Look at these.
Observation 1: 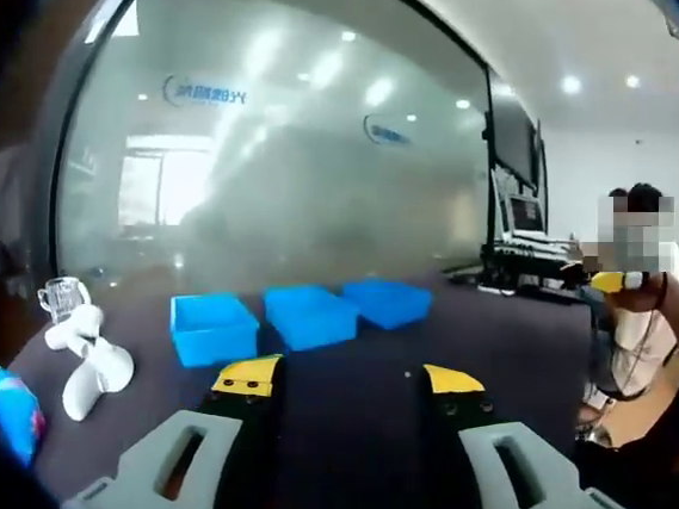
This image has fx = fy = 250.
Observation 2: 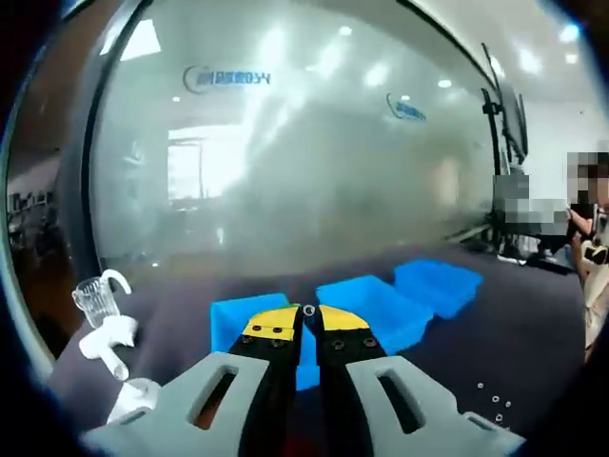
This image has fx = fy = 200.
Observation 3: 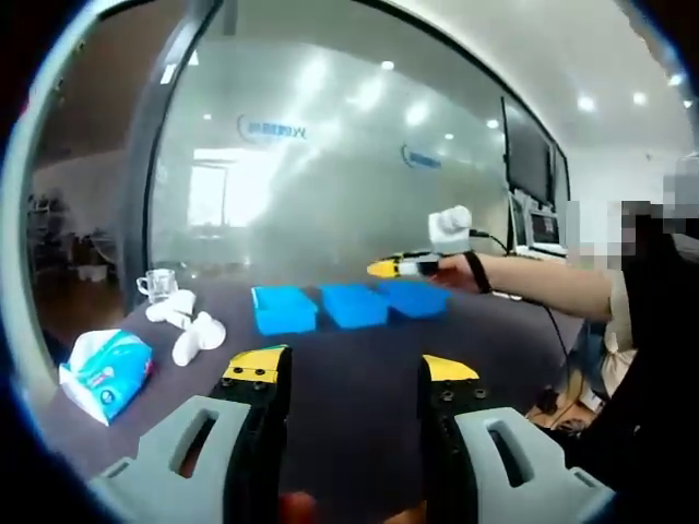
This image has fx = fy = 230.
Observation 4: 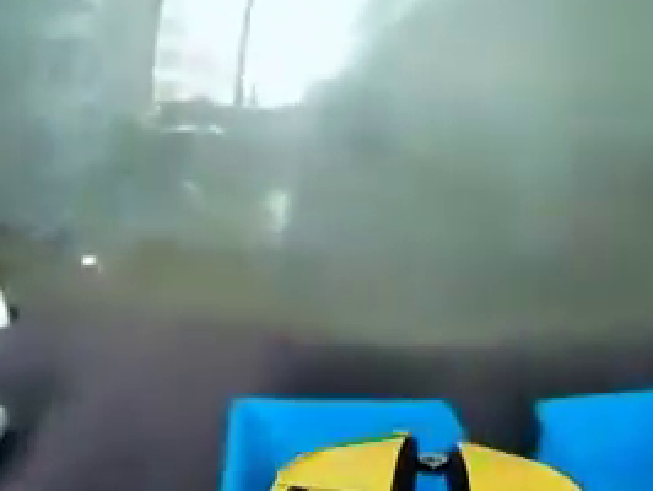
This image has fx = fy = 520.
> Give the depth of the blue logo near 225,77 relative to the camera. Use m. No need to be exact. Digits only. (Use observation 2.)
0.39
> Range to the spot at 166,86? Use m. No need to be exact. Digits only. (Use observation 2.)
0.33
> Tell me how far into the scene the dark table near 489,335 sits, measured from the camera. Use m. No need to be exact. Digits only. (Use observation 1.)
0.39
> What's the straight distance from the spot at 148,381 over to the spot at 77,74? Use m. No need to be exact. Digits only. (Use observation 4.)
0.27
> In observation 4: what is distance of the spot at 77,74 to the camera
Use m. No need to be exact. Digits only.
0.42
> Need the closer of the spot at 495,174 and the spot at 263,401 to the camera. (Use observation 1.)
spot at 263,401
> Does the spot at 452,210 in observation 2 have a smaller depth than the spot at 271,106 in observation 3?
No.
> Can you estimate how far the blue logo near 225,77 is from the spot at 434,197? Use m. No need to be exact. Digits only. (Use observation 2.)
0.86
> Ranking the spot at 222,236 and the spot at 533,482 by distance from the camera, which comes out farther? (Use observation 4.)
spot at 222,236
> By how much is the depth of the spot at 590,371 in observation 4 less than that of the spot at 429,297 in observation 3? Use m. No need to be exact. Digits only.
0.10
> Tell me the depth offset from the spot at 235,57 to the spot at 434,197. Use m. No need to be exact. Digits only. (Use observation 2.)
0.35
